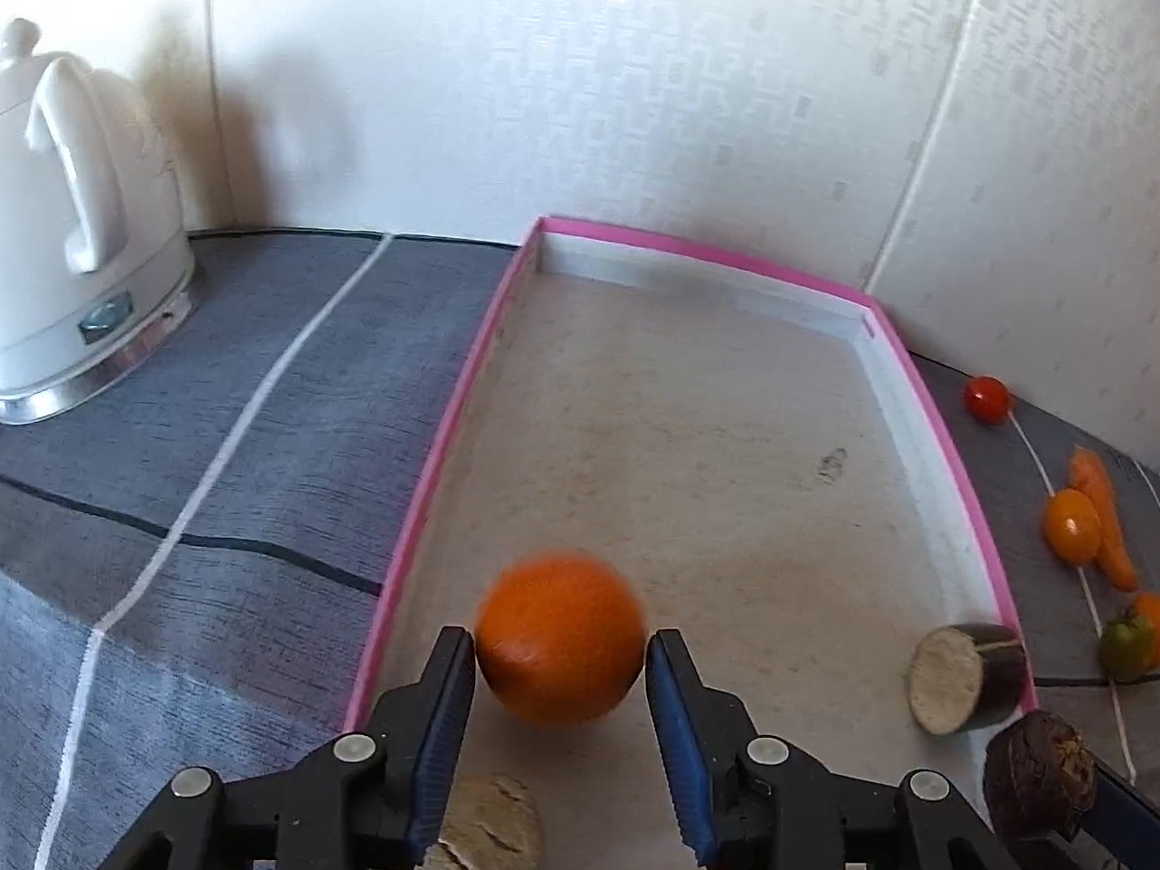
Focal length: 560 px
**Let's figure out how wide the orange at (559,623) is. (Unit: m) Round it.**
0.03m

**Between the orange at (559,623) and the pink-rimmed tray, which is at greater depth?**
The pink-rimmed tray

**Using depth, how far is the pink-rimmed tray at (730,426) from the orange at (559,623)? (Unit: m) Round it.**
0.14m

